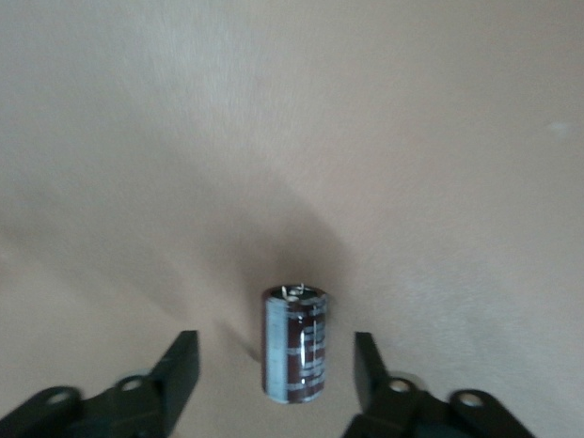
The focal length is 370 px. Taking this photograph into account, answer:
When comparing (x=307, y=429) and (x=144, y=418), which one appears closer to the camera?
(x=144, y=418)

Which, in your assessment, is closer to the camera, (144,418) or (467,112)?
(144,418)

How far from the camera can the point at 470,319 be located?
0.598ft

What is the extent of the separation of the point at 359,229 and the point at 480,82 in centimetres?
9.0

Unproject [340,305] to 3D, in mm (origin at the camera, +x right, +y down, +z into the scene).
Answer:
(25, 44, 184)

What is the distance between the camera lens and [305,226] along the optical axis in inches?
7.08

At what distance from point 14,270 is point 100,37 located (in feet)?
0.41

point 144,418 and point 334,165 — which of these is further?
point 334,165

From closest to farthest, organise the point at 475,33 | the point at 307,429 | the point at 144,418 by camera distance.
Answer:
1. the point at 144,418
2. the point at 475,33
3. the point at 307,429

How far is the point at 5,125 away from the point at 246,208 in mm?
124

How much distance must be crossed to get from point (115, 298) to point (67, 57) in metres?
0.12

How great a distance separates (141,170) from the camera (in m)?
0.18

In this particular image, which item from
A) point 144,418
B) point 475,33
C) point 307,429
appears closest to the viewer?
point 144,418

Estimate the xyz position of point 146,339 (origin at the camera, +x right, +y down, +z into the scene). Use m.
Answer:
(-0.076, 0.063, 0.189)

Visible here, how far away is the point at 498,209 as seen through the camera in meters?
0.18

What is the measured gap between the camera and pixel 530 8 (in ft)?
0.55

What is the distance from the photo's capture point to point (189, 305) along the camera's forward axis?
0.610ft

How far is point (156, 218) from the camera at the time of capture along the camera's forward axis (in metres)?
0.18

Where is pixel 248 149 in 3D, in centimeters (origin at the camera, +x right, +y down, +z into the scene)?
(-2.1, -3.3, 17.7)

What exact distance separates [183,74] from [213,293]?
0.354 ft

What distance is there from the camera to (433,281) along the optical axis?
18.1 cm

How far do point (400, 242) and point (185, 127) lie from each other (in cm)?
11.9

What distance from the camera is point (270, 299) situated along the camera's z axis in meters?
0.17
